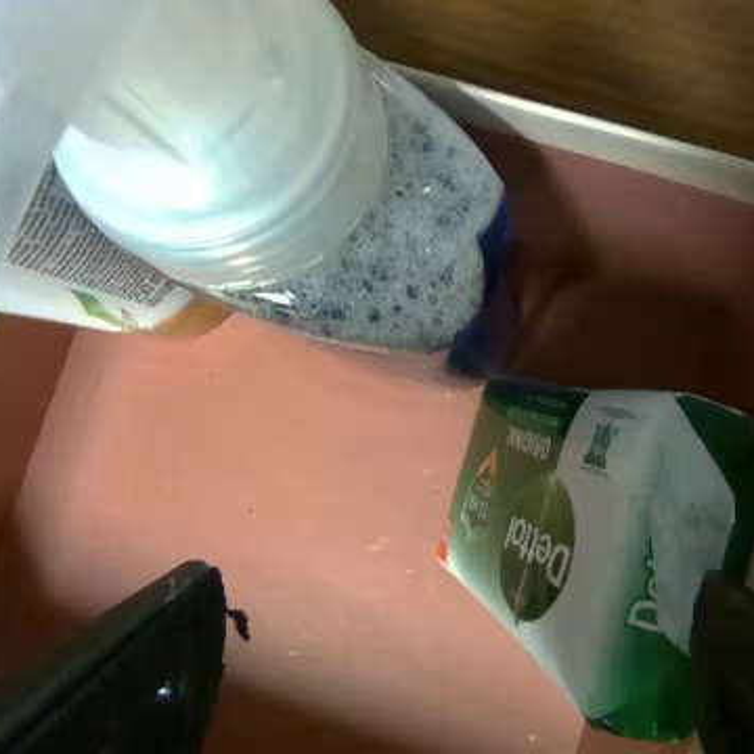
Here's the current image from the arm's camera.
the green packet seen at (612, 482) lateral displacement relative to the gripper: 2.7 cm to the right.
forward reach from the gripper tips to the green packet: 2.5 cm.
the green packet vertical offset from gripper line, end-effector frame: 0.7 cm up.
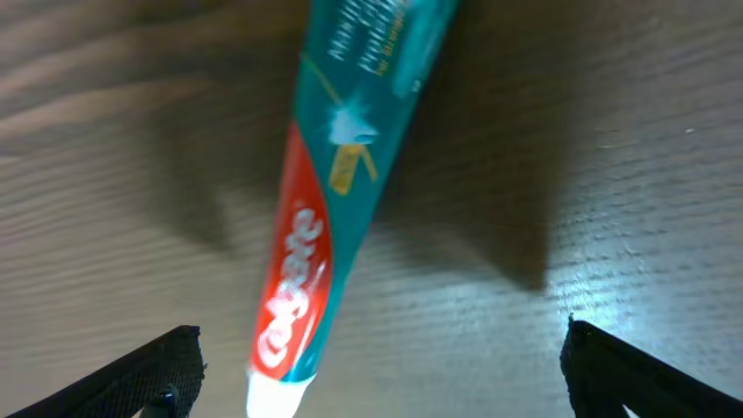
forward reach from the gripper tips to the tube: 1.2 cm.
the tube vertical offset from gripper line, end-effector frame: 7.0 cm up.
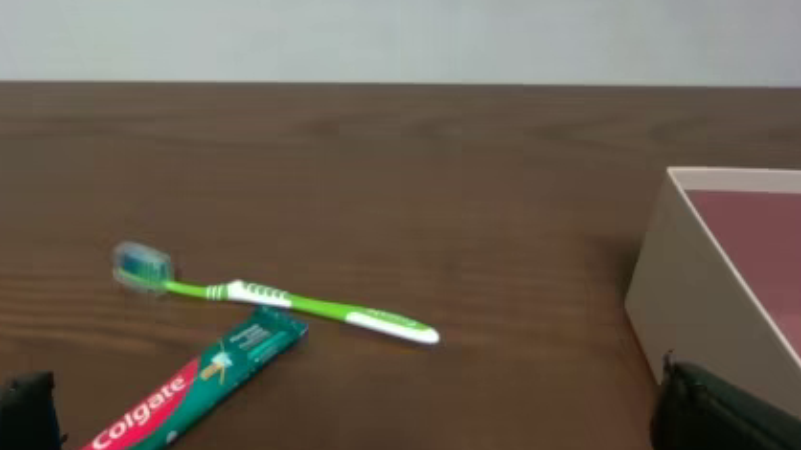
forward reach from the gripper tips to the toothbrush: 22.7 cm.
